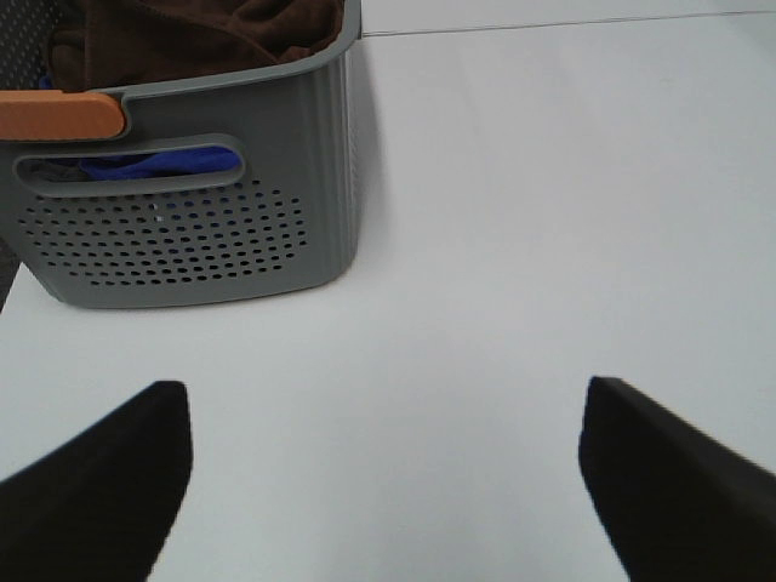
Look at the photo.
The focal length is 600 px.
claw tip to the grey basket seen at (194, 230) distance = 0.29 m
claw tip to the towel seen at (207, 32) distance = 0.43 m
